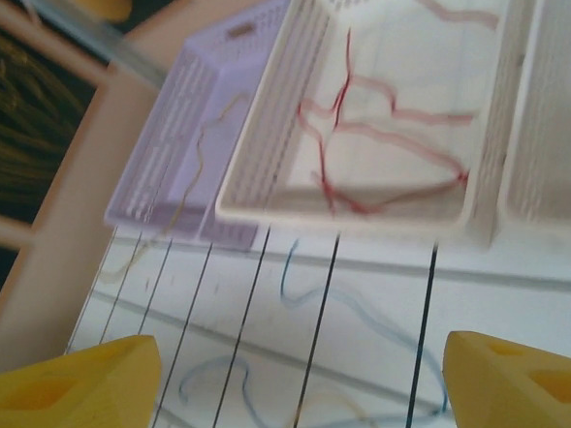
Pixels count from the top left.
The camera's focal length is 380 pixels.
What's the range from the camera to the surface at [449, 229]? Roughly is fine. approx. 23 centimetres
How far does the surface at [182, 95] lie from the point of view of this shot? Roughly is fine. approx. 65 centimetres
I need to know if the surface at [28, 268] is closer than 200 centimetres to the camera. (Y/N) Y
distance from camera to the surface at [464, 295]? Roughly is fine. approx. 29 centimetres
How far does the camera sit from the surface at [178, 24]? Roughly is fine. approx. 71 centimetres
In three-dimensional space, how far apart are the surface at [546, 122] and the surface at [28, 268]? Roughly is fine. approx. 79 centimetres
